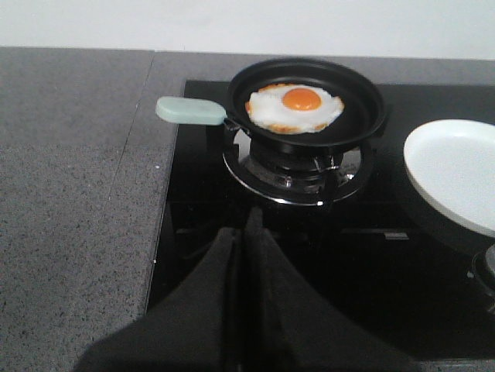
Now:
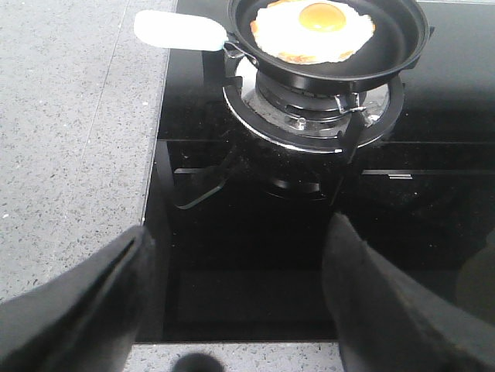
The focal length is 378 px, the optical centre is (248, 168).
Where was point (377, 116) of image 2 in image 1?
[352, 175]
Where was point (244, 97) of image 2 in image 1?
[240, 160]
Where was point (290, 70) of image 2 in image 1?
[276, 138]
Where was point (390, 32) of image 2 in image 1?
[356, 108]
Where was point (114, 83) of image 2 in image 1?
[131, 151]
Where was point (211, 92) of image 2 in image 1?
[213, 158]
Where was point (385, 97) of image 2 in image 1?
[359, 160]
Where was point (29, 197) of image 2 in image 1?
[58, 244]
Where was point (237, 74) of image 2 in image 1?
[234, 142]
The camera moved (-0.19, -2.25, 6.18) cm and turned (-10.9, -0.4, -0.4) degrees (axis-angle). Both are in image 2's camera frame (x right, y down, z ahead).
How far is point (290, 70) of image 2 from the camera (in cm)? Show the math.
Same point in image 1: (276, 138)
Lens distortion: small
With the camera's turn undone = (276, 138) rotated by (10.9, 0.4, 0.4) degrees = (280, 64)
Disparity in x = 280 - 290 = -10 px
Pixels from centre = 280 - 248 = 32 px
Depth = (focal length × move right - pixels from centre × move ahead) / disparity = (378 × (-0.19) - 32 × 6.18) / (-10) = (-71.82 - 197.76) / (-10) = -269.58 / (-10) = 27.0 cm
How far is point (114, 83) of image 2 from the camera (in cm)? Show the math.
Same point in image 1: (131, 151)
Lens distortion: small
With the camera's turn undone = (131, 151) rotated by (10.9, 0.4, 0.4) degrees = (131, 77)
Disparity in x = 131 - 114 = 17 px
Pixels from centre = 131 - 248 = -117 px
Depth = (focal length × move right - pixels from centre × move ahead) / disparity = (378 × (-0.19) - (-117) × 6.18) / 17 = (-71.82 - (-723.06)) / 17 = 651.24 / 17 = 38.3 cm
